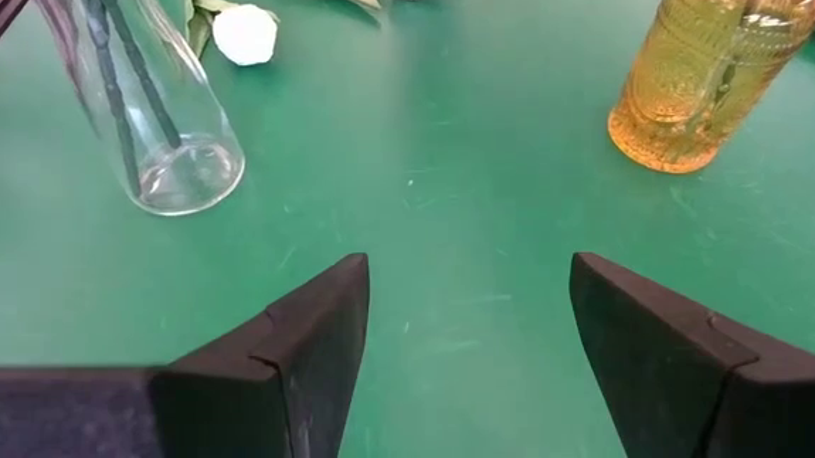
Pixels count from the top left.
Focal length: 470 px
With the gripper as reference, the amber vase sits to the right.
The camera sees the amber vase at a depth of 20.6 cm.
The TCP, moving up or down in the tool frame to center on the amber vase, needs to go 4.2 cm up.
